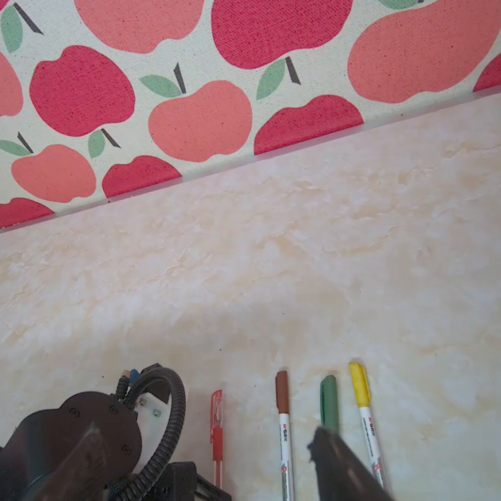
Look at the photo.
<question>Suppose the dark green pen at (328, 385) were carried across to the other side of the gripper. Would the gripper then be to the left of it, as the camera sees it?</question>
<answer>no</answer>
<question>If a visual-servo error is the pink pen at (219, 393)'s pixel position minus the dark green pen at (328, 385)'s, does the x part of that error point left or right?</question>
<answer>left</answer>
